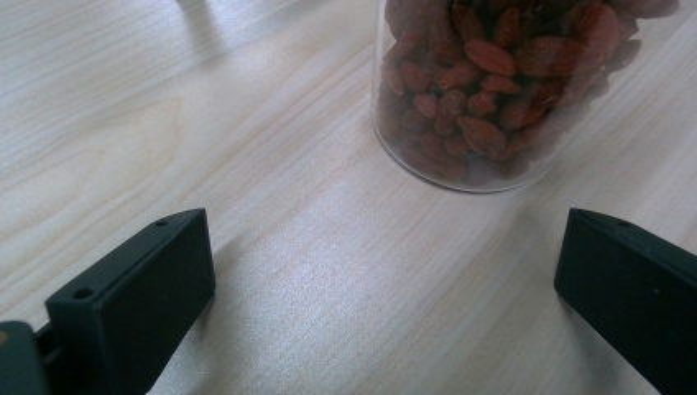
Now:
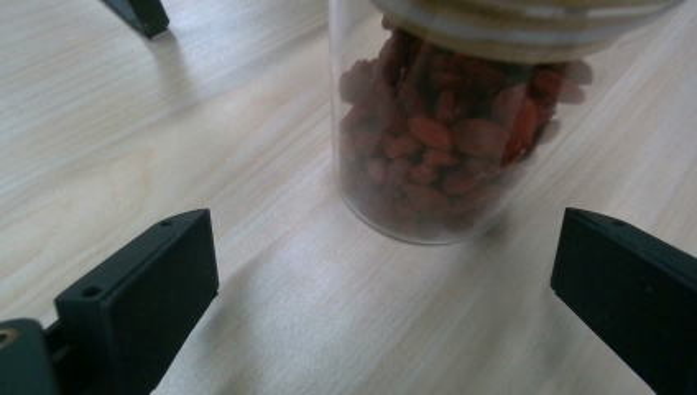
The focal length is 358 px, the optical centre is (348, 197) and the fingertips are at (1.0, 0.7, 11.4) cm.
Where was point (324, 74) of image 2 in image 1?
[360, 21]
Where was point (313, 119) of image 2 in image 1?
[349, 66]
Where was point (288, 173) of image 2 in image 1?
[324, 121]
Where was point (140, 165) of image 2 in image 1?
[171, 113]
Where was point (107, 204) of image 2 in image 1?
[139, 152]
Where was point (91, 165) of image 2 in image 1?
[121, 113]
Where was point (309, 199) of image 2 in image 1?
[347, 147]
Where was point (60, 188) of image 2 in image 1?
[91, 135]
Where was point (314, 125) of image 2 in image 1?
[351, 73]
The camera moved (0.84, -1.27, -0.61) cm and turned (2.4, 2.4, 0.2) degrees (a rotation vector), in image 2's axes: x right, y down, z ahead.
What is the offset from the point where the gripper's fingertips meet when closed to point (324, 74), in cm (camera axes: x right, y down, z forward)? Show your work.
Same point in image 1: (360, 21)
Lens distortion: small
Without the rotation = (360, 21) rotated by (-2.4, -2.4, -0.2) degrees = (344, 39)
Disparity in y = 39 − 74 = -35 px
Pixels from centre = 39 − 197 = -158 px
Depth = (focal length × move down − pixels from centre × move ahead) / disparity = (358 × (-1.27) − (-158) × (-0.61)) / (-35) = (-454.66 − 96.38) / (-35) = -551.04 / (-35) = 15.7 cm
Right of the camera = (x − centre x) × depth / focal length = (324 − 348) × 15.7 / 358 = -1.1 cm
Down from the camera = (y − centre y) × depth / focal length = (74 − 197) × 15.7 / 358 = -5.4 cm
Offset = (right, down, depth) − fingertips = (-1.1, -5.4, 15.7) − (1.0, 0.7, 11.4) = (-2.1, -6.1, 4.3) cm
Is that point where the fingertips would close? no
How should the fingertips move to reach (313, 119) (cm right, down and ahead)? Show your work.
Same point in image 1: (349, 66)
Lens distortion: small
Without the rotation = (349, 66) rotated by (-2.4, -2.4, -0.2) degrees = (334, 83)
Disparity in y = 83 − 119 = -36 px
Pixels from centre = 83 − 197 = -114 px
Depth = (focal length × move down − pixels from centre × move ahead) / disparity = (358 × (-1.27) − (-114) × (-0.61)) / (-36) = (-454.66 − 69.54) / (-36) = -524.2 / (-36) = 14.6 cm
Right of the camera = (x − centre x) × depth / focal length = (313 − 348) × 14.6 / 358 = -1.4 cm
Down from the camera = (y − centre y) × depth / focal length = (119 − 197) × 14.6 / 358 = -3.2 cm
Offset = (right, down, depth) − fingertips = (-1.4, -3.2, 14.6) − (1.0, 0.7, 11.4) = (-2.4, -3.9, 3.2) cm
Is that point where the fingertips would close? no
